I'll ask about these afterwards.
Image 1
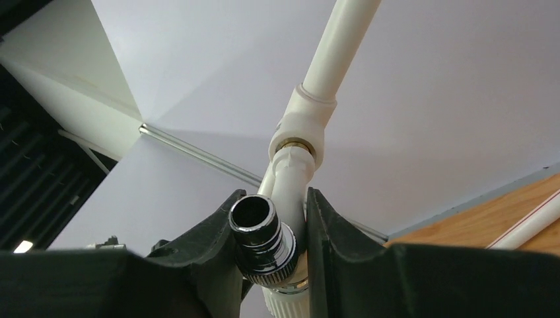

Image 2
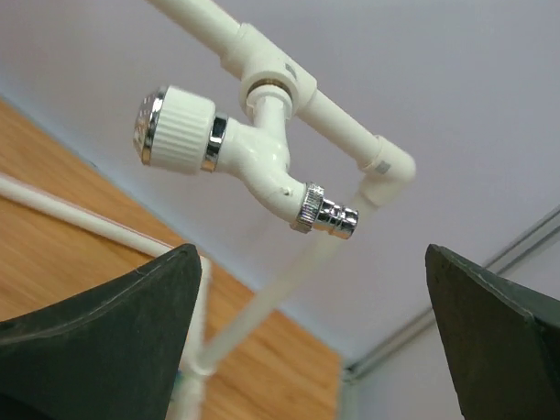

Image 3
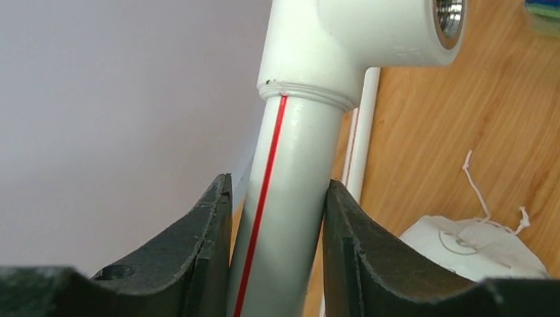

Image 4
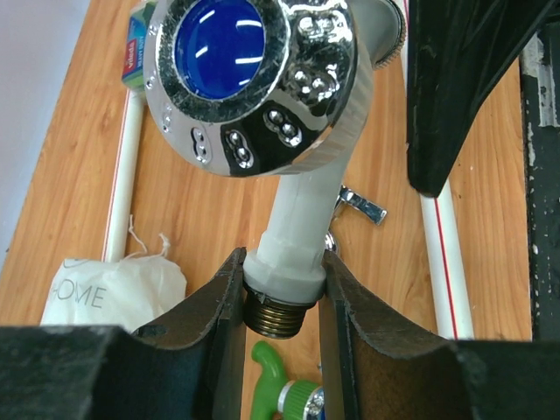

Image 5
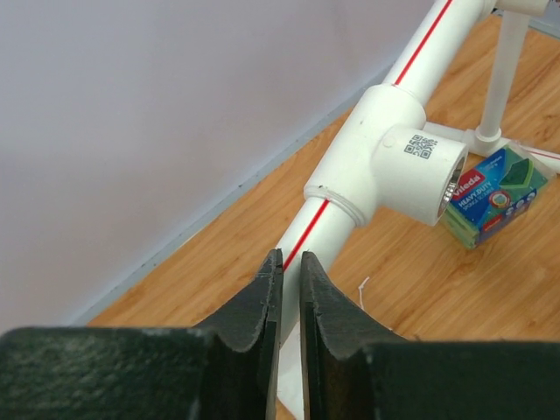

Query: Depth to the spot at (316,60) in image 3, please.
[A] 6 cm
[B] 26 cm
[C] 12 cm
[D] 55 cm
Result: C
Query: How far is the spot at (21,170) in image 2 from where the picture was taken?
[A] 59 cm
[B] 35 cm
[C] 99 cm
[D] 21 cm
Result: A
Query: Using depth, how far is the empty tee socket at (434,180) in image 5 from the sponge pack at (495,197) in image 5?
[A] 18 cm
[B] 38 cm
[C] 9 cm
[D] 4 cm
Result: B
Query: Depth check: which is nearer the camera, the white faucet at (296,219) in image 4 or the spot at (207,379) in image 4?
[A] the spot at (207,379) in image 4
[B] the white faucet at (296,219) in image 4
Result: A
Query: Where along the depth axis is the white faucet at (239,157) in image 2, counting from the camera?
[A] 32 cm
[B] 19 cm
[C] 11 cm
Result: B
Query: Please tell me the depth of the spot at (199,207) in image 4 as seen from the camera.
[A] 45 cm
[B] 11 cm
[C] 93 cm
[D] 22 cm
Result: A
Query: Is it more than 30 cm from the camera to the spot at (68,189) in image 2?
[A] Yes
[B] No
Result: A
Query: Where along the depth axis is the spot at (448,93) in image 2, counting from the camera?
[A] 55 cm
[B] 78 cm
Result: A
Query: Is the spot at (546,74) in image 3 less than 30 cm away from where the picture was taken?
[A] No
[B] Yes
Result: A
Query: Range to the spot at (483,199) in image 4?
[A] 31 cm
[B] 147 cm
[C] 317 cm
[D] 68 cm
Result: A
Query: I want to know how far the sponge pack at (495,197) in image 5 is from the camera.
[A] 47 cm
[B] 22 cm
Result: A
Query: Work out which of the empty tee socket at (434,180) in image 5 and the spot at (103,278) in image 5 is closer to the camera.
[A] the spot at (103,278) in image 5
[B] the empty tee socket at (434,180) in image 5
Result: B
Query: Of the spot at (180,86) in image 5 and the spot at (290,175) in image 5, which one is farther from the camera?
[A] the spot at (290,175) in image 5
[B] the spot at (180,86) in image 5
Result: A
